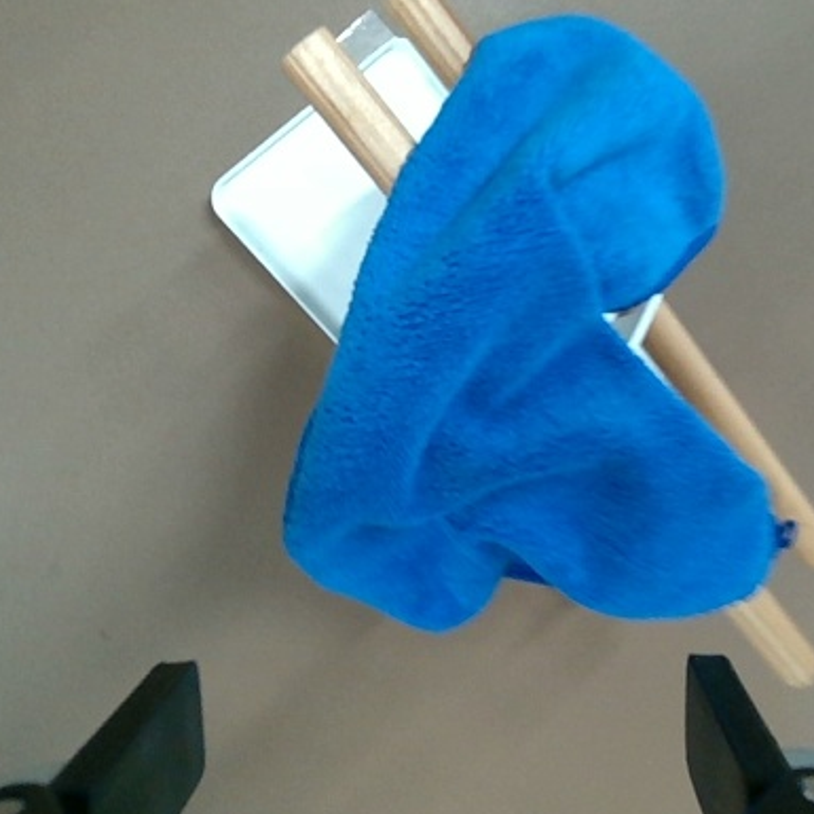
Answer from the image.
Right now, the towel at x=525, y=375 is 7 cm from the gripper tips.
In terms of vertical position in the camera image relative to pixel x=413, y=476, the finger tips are further down.
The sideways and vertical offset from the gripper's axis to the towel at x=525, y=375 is 2 cm right and 6 cm up.
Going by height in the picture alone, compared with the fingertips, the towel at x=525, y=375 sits higher.
